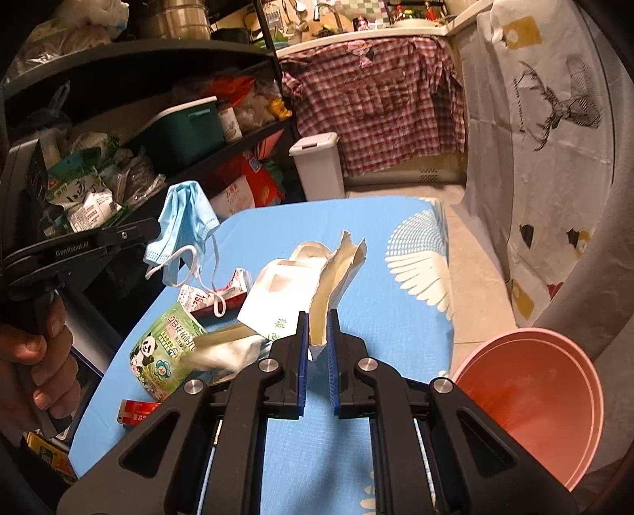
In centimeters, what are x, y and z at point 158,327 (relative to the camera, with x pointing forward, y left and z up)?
(25.4, 20.2, -8.6)

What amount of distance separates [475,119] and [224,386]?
3.423 ft

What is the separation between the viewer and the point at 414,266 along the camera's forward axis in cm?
30.7

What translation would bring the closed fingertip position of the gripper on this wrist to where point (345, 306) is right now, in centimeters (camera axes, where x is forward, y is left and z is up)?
(15.7, -3.3, -1.9)

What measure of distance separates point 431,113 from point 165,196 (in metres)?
1.071

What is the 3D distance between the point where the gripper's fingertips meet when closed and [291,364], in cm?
4.8

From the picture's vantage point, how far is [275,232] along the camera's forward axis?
1.515ft

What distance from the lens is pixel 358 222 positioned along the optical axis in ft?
1.392

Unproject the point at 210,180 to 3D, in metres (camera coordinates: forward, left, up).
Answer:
(0.698, 0.340, 0.254)

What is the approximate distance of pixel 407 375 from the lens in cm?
19.8

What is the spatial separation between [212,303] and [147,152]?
48.9 cm

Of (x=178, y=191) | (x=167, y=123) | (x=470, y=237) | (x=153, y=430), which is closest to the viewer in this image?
(x=153, y=430)

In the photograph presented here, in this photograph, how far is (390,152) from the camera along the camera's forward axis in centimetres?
105.0

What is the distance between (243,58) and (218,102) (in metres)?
0.381

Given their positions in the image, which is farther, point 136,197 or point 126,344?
point 136,197

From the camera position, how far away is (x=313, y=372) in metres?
0.227

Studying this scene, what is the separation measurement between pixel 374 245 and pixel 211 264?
0.292 meters

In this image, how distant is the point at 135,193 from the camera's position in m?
0.405

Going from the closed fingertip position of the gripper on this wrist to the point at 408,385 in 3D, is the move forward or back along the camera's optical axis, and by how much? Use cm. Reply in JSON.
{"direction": "back", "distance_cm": 6.0}

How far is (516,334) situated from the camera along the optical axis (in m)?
0.216

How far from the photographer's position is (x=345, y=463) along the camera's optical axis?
14.8 centimetres

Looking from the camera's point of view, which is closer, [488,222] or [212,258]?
[212,258]

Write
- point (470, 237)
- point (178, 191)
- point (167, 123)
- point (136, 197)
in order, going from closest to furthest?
point (178, 191), point (136, 197), point (167, 123), point (470, 237)

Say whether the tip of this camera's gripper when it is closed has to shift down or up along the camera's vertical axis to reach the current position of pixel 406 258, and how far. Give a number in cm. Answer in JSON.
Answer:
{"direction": "up", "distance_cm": 3.8}

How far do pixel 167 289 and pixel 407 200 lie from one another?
0.497m

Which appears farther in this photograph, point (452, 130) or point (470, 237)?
point (452, 130)

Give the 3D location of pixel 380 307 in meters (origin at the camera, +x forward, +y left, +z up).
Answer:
(0.272, -0.073, -0.055)
